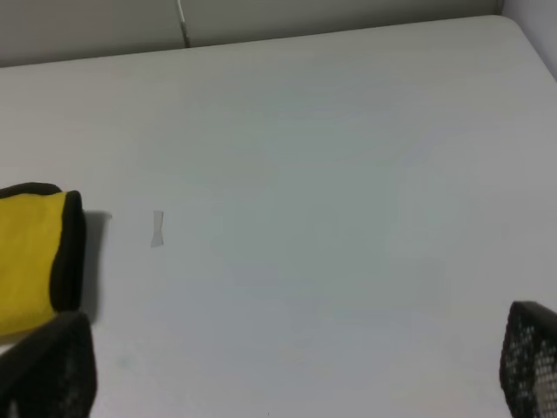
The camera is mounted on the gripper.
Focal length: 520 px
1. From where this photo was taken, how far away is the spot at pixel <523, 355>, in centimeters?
11.1 centimeters.
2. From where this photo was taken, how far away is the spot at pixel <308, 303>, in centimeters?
38.1 centimeters.
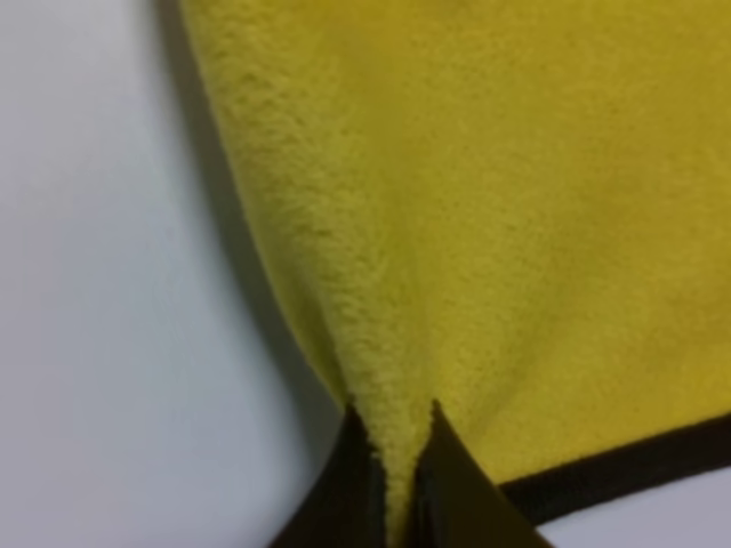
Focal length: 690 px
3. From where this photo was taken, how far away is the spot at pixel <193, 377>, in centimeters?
12.7 centimeters.
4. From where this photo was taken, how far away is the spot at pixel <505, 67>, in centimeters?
13.0 centimeters.
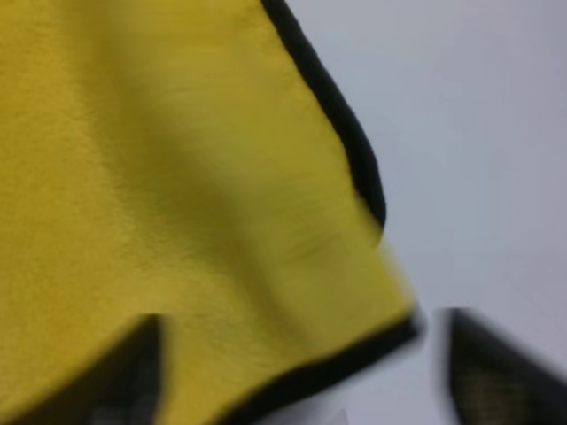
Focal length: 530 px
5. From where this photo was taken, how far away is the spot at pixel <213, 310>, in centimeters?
15.8 centimeters.
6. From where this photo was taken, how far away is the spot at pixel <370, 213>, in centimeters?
18.9 centimeters.
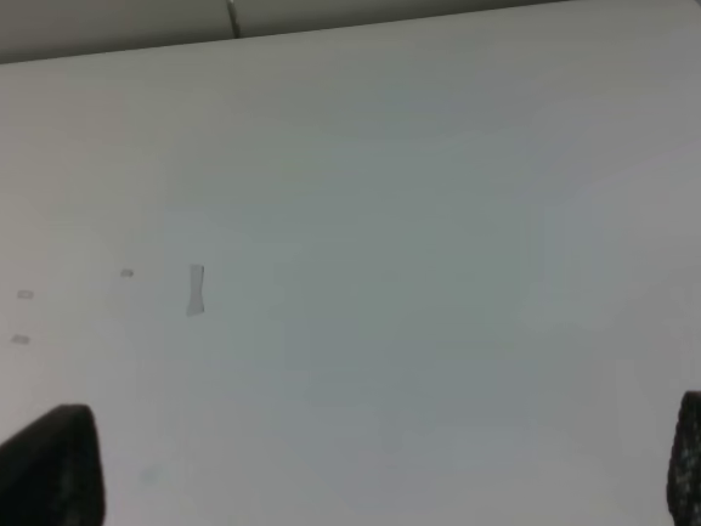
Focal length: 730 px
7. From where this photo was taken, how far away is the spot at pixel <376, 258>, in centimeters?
44.4 centimeters.
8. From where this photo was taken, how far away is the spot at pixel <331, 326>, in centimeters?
41.5 centimeters.
